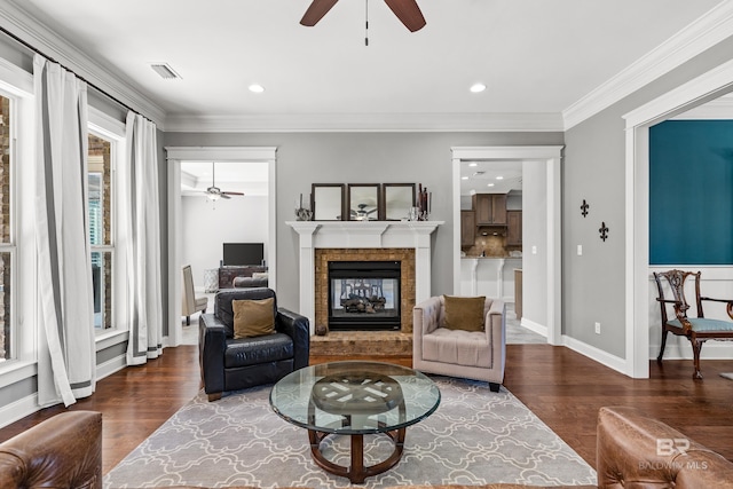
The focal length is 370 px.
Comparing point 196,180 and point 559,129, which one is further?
point 196,180

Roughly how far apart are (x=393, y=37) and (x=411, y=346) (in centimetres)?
311

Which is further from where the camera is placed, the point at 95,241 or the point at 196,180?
the point at 196,180

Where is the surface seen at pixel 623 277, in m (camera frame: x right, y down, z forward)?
(2.55, 0.33, 3.65)

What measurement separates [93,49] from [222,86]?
1059mm

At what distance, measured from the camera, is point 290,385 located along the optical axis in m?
2.33

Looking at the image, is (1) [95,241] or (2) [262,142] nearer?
(1) [95,241]

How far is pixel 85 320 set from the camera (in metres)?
3.02

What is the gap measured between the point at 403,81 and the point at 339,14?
1.20 metres

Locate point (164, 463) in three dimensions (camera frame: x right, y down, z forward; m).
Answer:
(-1.16, 1.26, 2.11)

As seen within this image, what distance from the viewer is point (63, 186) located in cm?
292

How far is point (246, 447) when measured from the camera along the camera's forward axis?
7.46 ft

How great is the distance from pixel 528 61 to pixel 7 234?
14.4 feet

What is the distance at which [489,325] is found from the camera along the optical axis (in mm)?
3154

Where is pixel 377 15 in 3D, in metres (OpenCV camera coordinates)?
(0.08, -1.61, 2.58)

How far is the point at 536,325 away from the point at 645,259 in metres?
2.17

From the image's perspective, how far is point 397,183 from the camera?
4.64 m

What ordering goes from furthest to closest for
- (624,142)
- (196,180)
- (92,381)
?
(196,180), (624,142), (92,381)

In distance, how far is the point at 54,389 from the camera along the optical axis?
2.81m

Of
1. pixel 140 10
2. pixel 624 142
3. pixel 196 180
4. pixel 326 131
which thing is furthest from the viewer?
pixel 196 180

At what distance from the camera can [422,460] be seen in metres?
2.11

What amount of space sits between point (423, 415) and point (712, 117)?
4528mm

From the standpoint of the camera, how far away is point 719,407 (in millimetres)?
2801
